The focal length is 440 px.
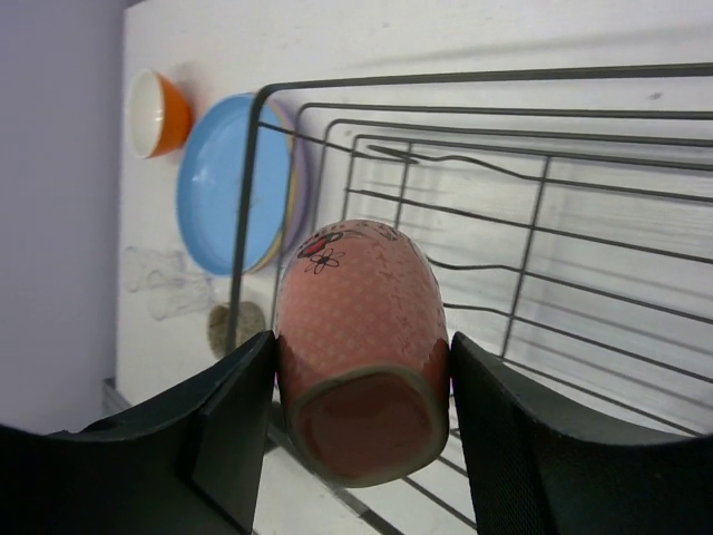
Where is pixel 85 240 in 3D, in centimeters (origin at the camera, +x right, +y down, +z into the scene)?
(-51.8, -6.3, 80.1)

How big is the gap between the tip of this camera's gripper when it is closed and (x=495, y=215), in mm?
203

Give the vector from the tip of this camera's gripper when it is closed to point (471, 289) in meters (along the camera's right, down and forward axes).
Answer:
(0.082, -0.007, 0.184)

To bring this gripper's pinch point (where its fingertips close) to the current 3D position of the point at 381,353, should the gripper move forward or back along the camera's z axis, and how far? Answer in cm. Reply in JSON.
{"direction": "back", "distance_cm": 3.6}

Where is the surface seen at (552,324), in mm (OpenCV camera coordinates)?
(126, 34, 296)

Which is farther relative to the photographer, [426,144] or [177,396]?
[426,144]

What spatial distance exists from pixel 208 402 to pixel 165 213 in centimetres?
66.5

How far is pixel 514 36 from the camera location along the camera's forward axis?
30.2cm

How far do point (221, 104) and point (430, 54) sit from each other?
0.254m

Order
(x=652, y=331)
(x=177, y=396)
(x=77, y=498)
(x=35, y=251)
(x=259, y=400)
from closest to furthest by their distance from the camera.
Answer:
(x=77, y=498), (x=177, y=396), (x=259, y=400), (x=652, y=331), (x=35, y=251)

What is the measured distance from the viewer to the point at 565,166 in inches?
11.19

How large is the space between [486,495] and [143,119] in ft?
2.259

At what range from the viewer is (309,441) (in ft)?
0.388

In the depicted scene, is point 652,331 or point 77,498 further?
point 652,331

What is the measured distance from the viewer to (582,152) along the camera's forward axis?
0.277 meters

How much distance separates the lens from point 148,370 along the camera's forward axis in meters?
0.751

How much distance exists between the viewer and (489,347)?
0.326 metres

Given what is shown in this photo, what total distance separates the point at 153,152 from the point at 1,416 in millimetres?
579

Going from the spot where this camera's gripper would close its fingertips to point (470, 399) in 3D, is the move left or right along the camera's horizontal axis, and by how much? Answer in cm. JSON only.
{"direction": "right", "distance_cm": 2.7}

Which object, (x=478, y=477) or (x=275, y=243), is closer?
(x=478, y=477)

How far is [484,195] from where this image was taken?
323 millimetres

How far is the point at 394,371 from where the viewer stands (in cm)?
11.2

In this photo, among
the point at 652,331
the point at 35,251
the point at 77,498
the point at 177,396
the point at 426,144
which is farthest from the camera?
the point at 35,251

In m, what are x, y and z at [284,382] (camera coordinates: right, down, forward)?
(-0.023, 0.030, 0.122)

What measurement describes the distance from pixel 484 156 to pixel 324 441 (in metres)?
0.260

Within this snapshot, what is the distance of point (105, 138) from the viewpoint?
0.792m

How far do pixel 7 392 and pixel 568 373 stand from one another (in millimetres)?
911
